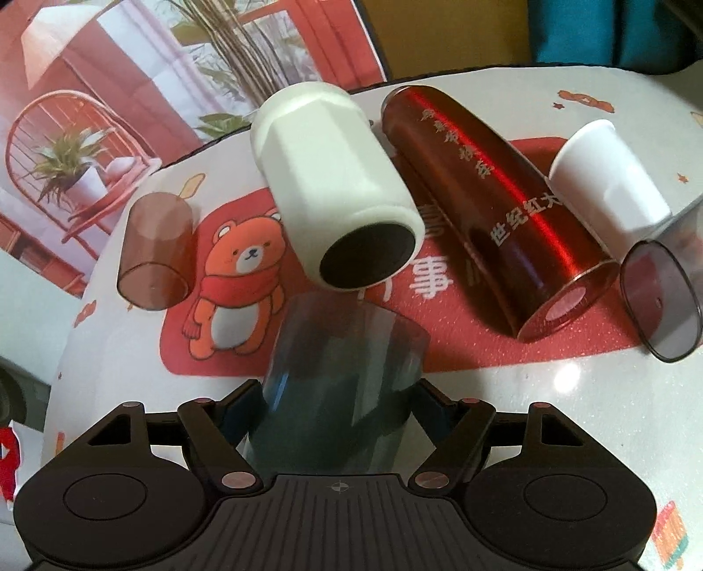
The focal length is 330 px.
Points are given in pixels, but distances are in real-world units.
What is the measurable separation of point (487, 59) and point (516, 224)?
396 mm

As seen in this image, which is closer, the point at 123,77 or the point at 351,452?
the point at 351,452

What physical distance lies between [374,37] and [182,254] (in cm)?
48.6

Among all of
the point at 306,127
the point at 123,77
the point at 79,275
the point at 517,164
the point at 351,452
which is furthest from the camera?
the point at 79,275

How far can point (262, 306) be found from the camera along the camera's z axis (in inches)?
8.98

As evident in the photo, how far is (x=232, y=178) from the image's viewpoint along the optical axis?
32.9cm

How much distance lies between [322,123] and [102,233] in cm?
86.7

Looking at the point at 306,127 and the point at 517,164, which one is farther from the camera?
the point at 306,127

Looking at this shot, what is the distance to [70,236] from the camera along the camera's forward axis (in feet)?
2.299

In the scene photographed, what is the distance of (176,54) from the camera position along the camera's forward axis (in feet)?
1.292

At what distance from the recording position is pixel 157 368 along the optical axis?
244 mm

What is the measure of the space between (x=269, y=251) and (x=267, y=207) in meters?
0.052

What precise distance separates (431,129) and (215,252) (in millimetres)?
207

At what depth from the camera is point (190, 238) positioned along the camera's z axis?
28.0cm

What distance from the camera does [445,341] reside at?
0.559 ft

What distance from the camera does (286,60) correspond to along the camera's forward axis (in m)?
0.447

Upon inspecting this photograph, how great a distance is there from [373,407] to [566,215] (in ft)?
0.371

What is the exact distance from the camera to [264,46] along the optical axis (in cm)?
41.9

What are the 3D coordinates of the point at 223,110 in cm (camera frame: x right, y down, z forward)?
(-22.4, -38.1, 52.3)

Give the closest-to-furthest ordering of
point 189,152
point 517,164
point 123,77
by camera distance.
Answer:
1. point 517,164
2. point 123,77
3. point 189,152

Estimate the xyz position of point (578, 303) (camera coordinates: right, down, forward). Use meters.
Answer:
(0.118, -0.002, 0.130)

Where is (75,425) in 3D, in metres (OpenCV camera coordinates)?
(-0.298, 0.134, 0.261)

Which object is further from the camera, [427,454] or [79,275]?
[79,275]
